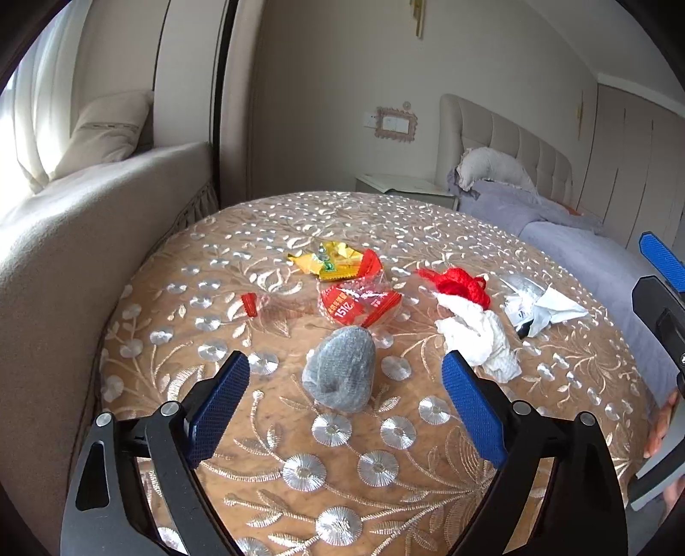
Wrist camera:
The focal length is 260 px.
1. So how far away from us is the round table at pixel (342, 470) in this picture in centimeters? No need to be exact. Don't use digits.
thirteen centimetres
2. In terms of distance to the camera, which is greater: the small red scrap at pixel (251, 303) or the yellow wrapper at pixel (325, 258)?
the yellow wrapper
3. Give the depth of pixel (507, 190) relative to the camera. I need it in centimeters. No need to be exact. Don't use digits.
one hundred eighteen centimetres
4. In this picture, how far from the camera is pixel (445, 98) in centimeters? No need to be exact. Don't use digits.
one hundred twenty-four centimetres
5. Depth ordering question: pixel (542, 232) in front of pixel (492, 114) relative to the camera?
yes
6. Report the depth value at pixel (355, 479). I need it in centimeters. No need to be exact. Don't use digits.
twelve centimetres
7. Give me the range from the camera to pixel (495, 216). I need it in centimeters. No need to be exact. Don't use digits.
one hundred nine centimetres
